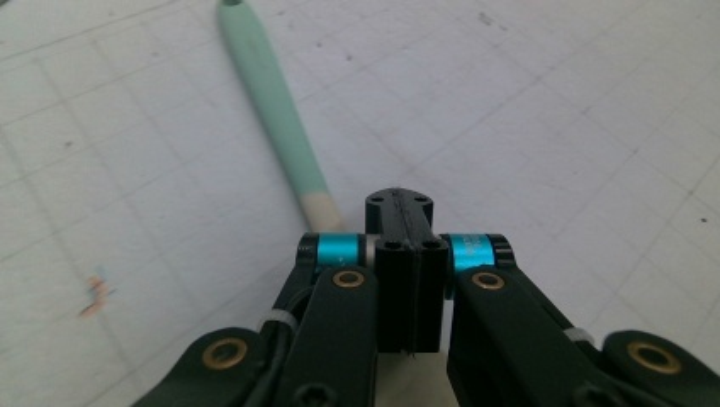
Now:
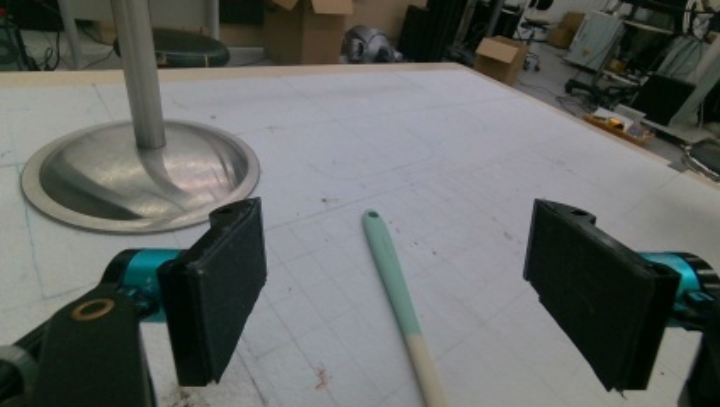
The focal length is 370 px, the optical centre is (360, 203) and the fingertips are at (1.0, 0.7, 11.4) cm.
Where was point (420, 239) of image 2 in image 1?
[327, 38]
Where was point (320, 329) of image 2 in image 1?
[110, 210]
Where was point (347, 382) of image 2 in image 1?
[141, 296]
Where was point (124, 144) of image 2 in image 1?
out of view
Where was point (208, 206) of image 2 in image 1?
out of view
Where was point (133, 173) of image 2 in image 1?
out of view
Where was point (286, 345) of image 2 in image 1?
[38, 244]
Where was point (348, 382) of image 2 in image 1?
[144, 296]
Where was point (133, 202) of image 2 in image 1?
out of view
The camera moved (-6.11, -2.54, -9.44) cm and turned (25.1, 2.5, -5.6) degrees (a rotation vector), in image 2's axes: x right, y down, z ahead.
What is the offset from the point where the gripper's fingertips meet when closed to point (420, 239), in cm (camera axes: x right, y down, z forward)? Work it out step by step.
Same point in image 1: (327, 38)
Lens distortion: small
With the camera's turn undone = (327, 38) rotated by (-25.1, -2.5, 5.6) degrees = (321, 206)
Disparity in x = 321 - 420 = -99 px
Pixels from centre = 321 - 360 = -39 px
Depth = (focal length * move right - pixels from centre * move ahead) / disparity = (370 * (-6.11) - (-39) * (-9.44)) / (-99) = (-2260.7 - 368.16) / (-99) = -2628.86 / (-99) = 26.6 cm
Right of the camera = (x - centre x) * depth / focal length = (420 - 360) * 26.6 / 370 = 4.3 cm
Down from the camera = (y - centre y) * depth / focal length = (239 - 203) * 26.6 / 370 = 2.6 cm
From the fingertips = (right, down, depth) - fingertips = (4.3, 2.6, 26.6) - (1.0, 0.7, 11.4) = (3.3, 1.9, 15.2) cm
Is that point where the fingertips would close? no
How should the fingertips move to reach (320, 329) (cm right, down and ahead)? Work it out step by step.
Same point in image 1: (110, 210)
Lens distortion: small
With the camera's turn undone = (110, 210) rotated by (-25.1, -2.5, 5.6) degrees = (51, 357)
Disparity in x = 51 - 320 = -269 px
Pixels from centre = 51 - 360 = -309 px
Depth = (focal length * move right - pixels from centre * move ahead) / disparity = (370 * (-6.11) - (-309) * (-9.44)) / (-269) = (-2260.7 - 2916.96) / (-269) = -5177.66 / (-269) = 19.2 cm
Right of the camera = (x - centre x) * depth / focal length = (320 - 360) * 19.2 / 370 = -2.1 cm
Down from the camera = (y - centre y) * depth / focal length = (329 - 203) * 19.2 / 370 = 6.5 cm
From the fingertips = (right, down, depth) - fingertips = (-2.1, 6.5, 19.2) - (1.0, 0.7, 11.4) = (-3.1, 5.8, 7.8) cm
Is that point where the fingertips would close? no
